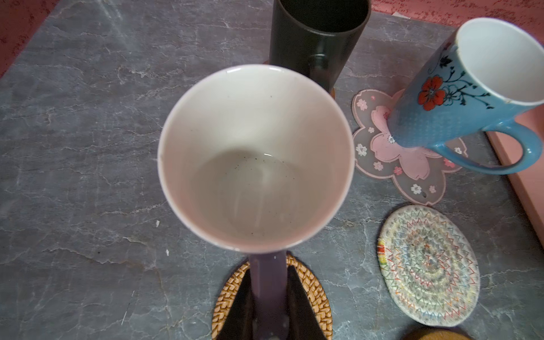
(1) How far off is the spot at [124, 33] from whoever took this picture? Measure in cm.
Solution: 26.9 cm
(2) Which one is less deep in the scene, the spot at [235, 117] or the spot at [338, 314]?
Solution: The spot at [235, 117]
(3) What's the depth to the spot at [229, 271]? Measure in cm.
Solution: 18.5 cm
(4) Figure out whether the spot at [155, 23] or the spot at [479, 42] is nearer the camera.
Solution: The spot at [479, 42]
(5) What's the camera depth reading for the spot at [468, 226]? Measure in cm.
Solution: 21.8 cm
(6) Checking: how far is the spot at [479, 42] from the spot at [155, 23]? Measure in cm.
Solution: 38.2 cm
